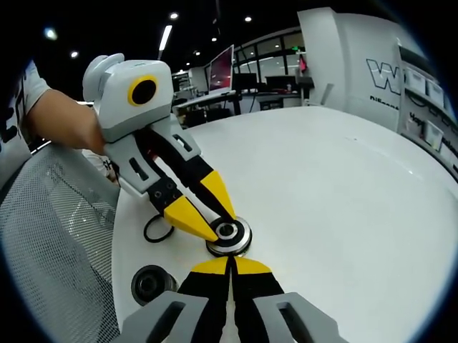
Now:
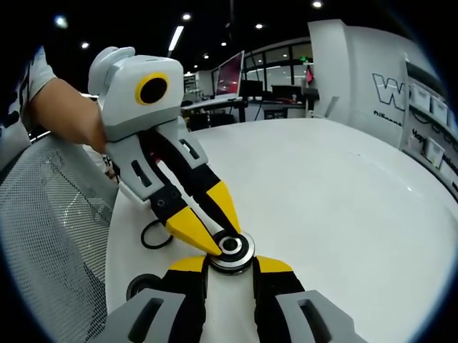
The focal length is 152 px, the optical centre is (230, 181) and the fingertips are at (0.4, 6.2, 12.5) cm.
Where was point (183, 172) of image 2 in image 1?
[178, 165]
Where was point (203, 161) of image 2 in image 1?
[196, 153]
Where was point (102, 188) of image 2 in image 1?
[105, 191]
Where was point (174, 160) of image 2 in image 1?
[169, 154]
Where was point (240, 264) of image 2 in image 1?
[236, 249]
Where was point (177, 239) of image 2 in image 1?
[178, 229]
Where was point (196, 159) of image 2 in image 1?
[189, 152]
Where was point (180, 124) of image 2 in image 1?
[173, 121]
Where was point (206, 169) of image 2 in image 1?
[199, 160]
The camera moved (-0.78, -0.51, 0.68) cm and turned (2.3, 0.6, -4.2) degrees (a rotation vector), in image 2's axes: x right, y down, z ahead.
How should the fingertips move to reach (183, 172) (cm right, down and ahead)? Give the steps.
Same point in image 1: (178, 165)
Lens distortion: small
Without the rotation = (178, 165) rotated by (-2.3, -0.6, 4.2) degrees = (178, 167)
Parallax in x = 178 − 183 = -5 px, too small to triangulate
Depth by eye ≈ 13.1 cm
Right of the camera ≈ -4.2 cm
Down from the camera ≈ -0.8 cm
From the fingertips = (right, down, depth) − fingertips = (-4.2, -0.8, 13.1) − (0.4, 6.2, 12.5) = (-4.6, -7.0, 0.6) cm
Would closing now pinch that exact spot? no
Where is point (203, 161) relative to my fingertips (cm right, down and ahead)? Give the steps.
Same point in image 1: (196, 153)
Lens distortion: small
Without the rotation = (196, 153) rotated by (-2.3, -0.6, 4.2) degrees = (196, 157)
Parallax in x = 196 − 203 = -7 px, too small to triangulate
Depth by eye ≈ 13.4 cm
Right of the camera = (x − centre x) × depth ÷ focal length = (203 − 230) × 13.4 ÷ 152 = -2.4 cm
Down from the camera = (y − centre y) × depth ÷ focal length = (161 − 181) × 13.4 ÷ 152 = -1.8 cm
From the fingertips = (right, down, depth) − fingertips = (-2.4, -1.8, 13.4) − (0.4, 6.2, 12.5) = (-2.8, -8.0, 0.9) cm
Would closing now pinch that exact spot? no
